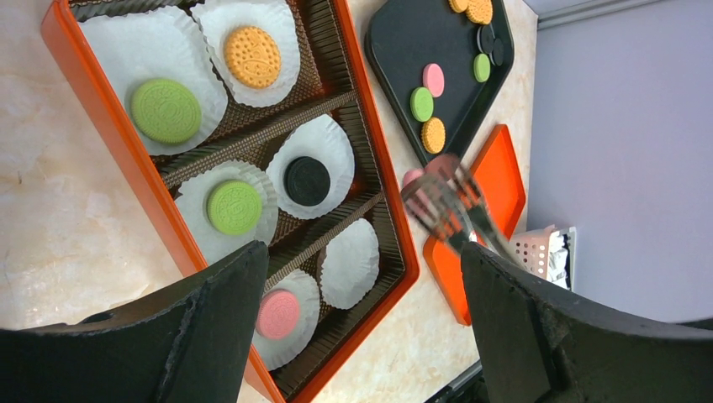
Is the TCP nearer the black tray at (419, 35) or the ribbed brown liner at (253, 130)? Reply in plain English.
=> the ribbed brown liner
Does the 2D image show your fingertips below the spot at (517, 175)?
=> Yes.
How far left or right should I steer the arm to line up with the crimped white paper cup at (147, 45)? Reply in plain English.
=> Best guess: 15 cm left.
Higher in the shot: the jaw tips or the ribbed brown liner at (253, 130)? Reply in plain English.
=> The ribbed brown liner at (253, 130) is higher in the shot.
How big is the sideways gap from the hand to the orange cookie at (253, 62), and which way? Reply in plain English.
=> Estimate: 9 cm left.
